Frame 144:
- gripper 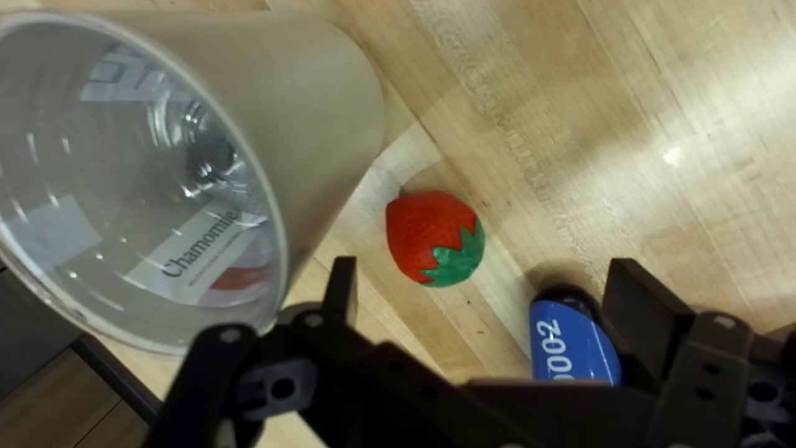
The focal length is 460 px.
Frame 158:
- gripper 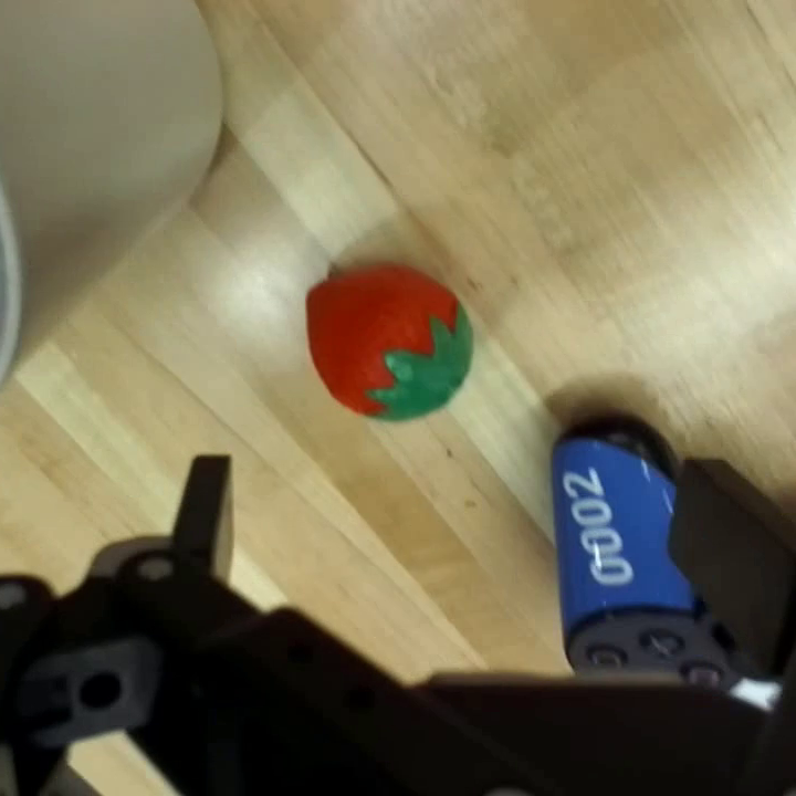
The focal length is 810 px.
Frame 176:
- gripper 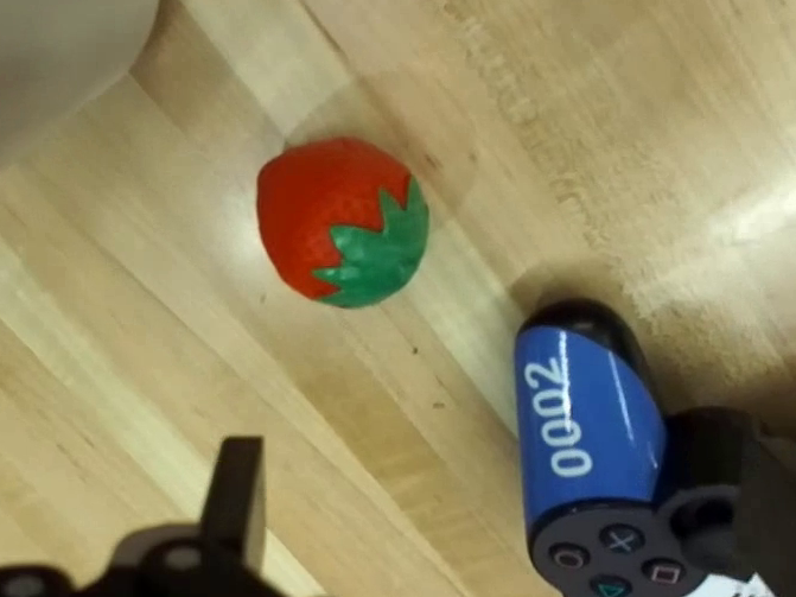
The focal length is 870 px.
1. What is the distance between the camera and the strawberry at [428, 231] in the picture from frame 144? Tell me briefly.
It's 198mm away.
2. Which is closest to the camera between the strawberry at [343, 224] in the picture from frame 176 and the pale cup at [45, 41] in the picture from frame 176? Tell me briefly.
Should be the pale cup.
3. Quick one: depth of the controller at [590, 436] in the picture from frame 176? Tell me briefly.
Its depth is about 229mm.
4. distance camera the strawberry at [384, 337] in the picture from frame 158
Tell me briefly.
210mm.
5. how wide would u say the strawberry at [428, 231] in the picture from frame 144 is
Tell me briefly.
Around 44mm, I'd say.
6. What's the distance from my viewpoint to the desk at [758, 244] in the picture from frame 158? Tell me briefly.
Its depth is about 208mm.
